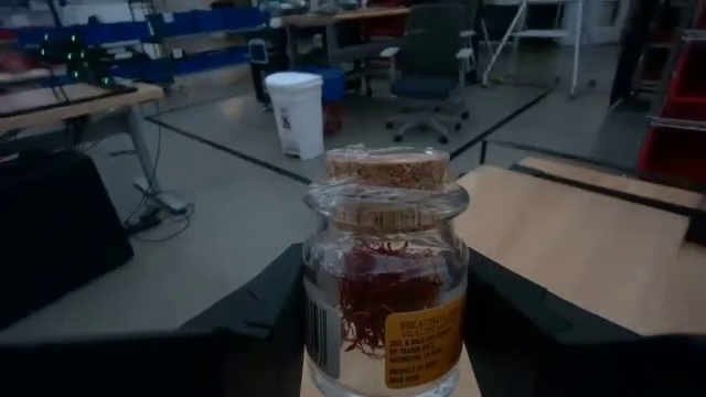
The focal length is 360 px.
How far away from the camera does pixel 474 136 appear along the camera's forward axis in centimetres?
304.3

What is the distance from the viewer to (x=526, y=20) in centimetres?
461.6

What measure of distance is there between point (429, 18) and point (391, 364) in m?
3.392

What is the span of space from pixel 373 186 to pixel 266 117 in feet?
13.116

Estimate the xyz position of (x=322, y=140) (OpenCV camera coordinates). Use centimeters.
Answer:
(-26.6, -49.9, 291.6)

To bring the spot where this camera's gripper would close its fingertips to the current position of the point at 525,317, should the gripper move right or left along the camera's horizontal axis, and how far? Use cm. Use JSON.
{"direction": "right", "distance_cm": 2.1}

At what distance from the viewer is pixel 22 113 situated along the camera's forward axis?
154.5cm

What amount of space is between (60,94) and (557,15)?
16.782 feet

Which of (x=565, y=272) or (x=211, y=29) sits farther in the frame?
(x=211, y=29)

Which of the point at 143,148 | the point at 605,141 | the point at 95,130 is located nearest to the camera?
the point at 95,130

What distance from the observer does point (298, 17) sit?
3.279 metres

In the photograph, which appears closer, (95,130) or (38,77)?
(38,77)

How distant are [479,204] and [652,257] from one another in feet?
0.455

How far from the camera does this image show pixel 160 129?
145.40 inches

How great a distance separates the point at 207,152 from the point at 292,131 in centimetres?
85.6

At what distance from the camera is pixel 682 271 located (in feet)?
1.503

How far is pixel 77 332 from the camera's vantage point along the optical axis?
56.00 inches

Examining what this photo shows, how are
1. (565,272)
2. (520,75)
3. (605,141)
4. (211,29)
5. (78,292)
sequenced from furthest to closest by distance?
1. (211,29)
2. (520,75)
3. (605,141)
4. (78,292)
5. (565,272)

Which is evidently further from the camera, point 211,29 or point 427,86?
point 211,29

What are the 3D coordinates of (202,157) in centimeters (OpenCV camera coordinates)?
(-128.1, -37.4, 298.2)

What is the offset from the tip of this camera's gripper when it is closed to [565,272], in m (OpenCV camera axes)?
(0.145, 0.034, 0.153)

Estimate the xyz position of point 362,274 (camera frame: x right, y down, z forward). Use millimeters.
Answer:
(1, 14, 72)

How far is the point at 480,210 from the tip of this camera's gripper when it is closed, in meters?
0.258

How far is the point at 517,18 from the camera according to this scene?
440.1 centimetres

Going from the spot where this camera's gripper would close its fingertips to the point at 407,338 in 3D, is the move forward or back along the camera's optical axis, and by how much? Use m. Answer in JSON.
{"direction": "back", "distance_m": 0.036}

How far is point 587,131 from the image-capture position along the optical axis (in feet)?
9.809

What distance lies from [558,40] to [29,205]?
5494 millimetres
